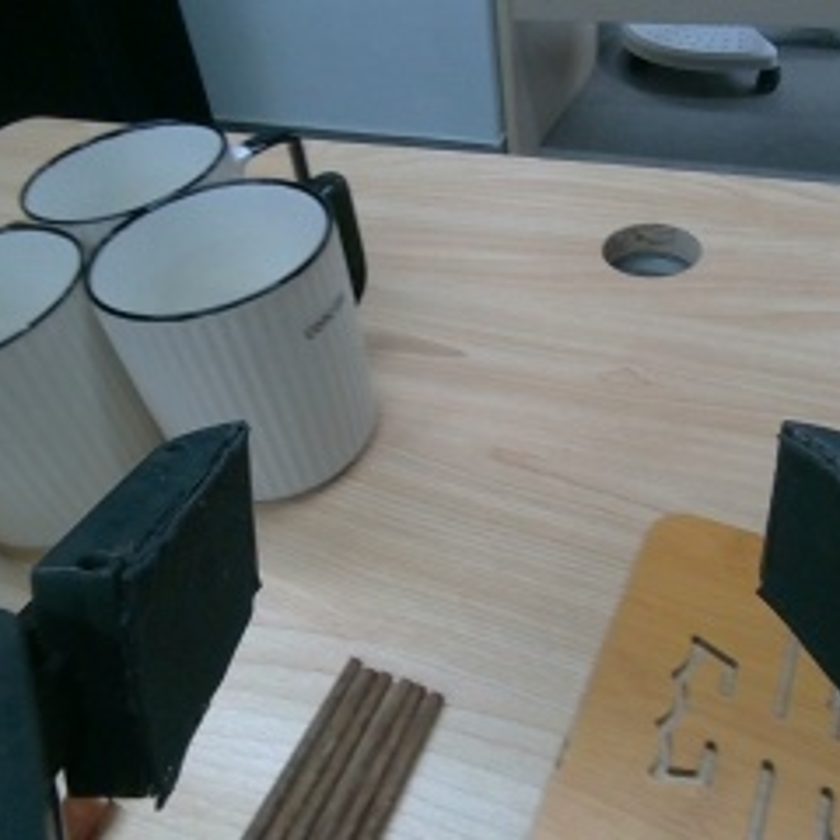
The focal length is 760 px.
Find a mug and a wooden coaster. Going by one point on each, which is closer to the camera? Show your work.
Mug: pixel (229, 271), depth: about 30.2 cm
Wooden coaster: pixel (722, 747), depth: about 21.3 cm
Compare the depths: 21.3 < 30.2
Answer: wooden coaster
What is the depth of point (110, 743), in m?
0.069
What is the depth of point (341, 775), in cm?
21.9
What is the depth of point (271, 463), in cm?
28.1
